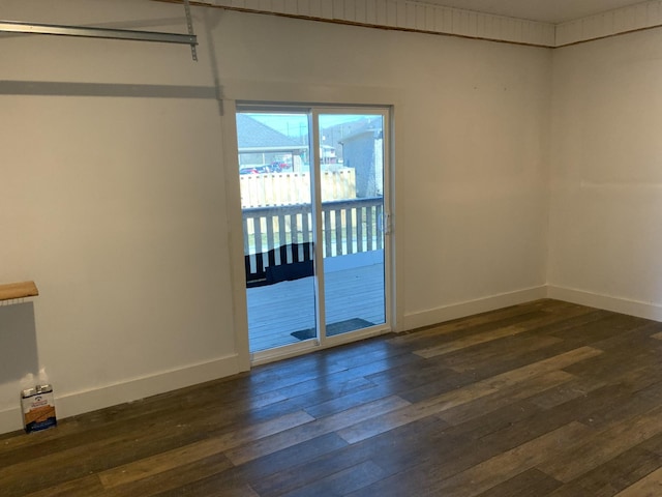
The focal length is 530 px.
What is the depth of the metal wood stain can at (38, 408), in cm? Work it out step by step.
Edges: (37, 385), (42, 430)
True size ≈ 26.8 cm
Apparent size = sqrt((42 - 37)^2 + (430 - 385)^2) = 45 px
Distance = focal length * true size / apparent size = 530 * 26.8 / 45 = 315.6 cm
